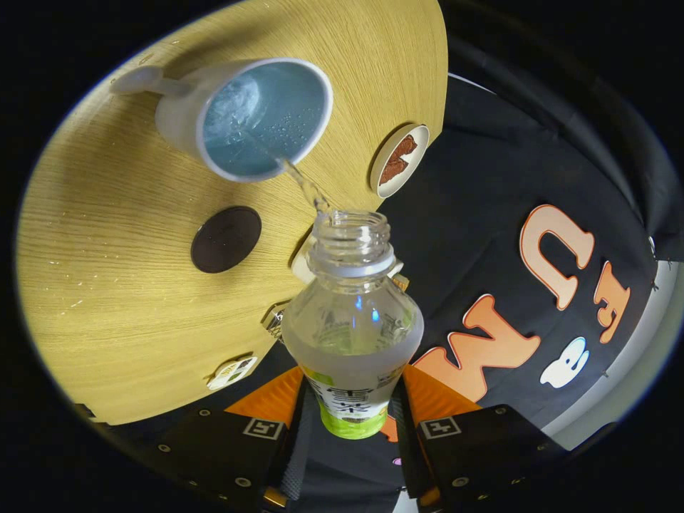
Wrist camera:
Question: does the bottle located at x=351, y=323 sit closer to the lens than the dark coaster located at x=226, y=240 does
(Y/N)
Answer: Y

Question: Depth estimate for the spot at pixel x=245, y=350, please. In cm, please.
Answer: 56.3 centimetres

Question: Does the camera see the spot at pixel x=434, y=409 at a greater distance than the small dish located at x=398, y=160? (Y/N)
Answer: N

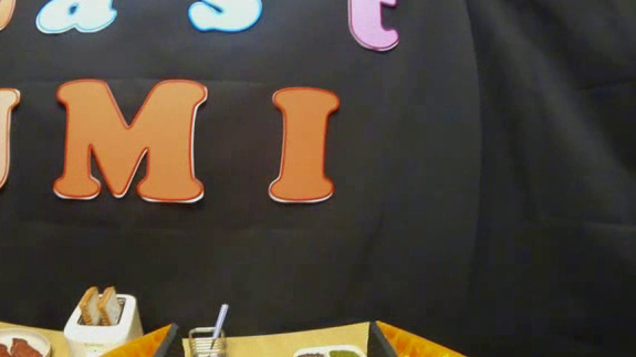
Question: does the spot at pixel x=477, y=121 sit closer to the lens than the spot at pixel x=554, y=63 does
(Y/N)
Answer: N

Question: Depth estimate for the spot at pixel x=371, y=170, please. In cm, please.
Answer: 92.0 centimetres

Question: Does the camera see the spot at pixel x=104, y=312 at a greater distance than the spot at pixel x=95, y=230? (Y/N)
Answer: N

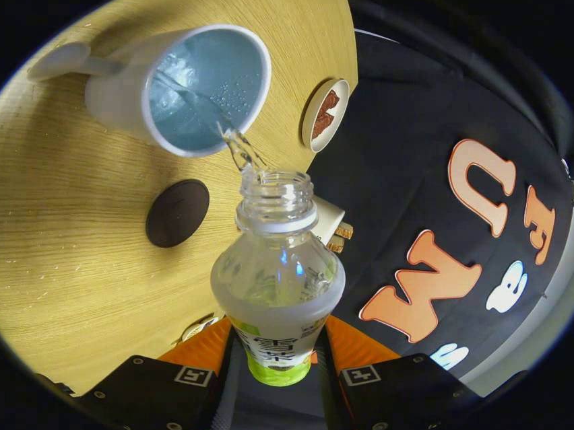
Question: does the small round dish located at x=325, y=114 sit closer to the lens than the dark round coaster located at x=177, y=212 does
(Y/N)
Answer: N

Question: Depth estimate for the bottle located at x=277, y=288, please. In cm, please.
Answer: 8.1 centimetres

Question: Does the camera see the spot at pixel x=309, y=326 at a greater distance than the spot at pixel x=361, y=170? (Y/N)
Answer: N

